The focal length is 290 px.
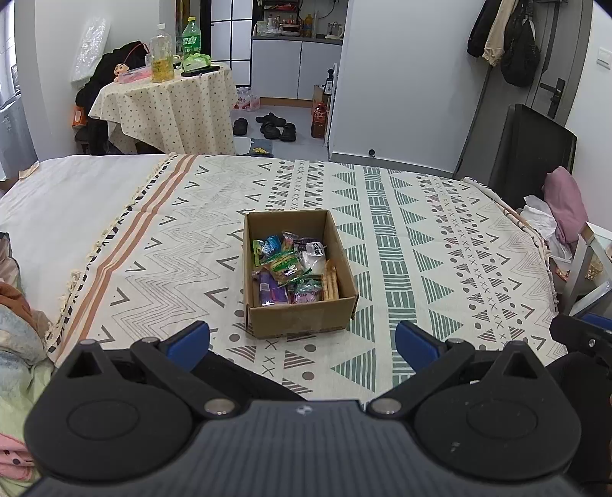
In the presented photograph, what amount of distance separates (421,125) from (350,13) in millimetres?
852

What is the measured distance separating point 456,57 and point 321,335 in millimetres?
1789

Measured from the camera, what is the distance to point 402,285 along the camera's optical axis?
20.74 inches

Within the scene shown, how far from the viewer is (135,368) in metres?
0.078

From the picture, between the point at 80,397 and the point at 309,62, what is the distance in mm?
2958

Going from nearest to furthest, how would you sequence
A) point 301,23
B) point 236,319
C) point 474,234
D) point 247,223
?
point 236,319 → point 247,223 → point 474,234 → point 301,23

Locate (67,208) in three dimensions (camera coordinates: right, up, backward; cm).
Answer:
(-71.2, 14.0, -63.2)

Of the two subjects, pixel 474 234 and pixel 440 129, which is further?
pixel 440 129

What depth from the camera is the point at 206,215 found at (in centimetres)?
64.6

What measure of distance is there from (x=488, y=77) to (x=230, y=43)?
273.1cm

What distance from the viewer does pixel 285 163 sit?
0.849 m

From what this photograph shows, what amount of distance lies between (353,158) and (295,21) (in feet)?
6.334

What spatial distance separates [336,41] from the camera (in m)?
2.186

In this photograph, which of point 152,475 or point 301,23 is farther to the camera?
point 301,23

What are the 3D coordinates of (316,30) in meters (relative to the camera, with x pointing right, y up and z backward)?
(0.150, 2.450, -2.392)

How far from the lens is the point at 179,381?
0.067 meters

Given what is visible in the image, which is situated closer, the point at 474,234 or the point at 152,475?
the point at 152,475

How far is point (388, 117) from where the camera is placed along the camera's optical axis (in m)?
1.623

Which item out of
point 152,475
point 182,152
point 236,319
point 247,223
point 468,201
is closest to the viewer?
point 152,475

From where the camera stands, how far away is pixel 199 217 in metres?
0.638

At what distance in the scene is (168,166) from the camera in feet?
2.634

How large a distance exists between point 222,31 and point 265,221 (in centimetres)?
327.4

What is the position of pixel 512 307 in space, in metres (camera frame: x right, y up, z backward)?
(0.456, -0.115, -0.491)
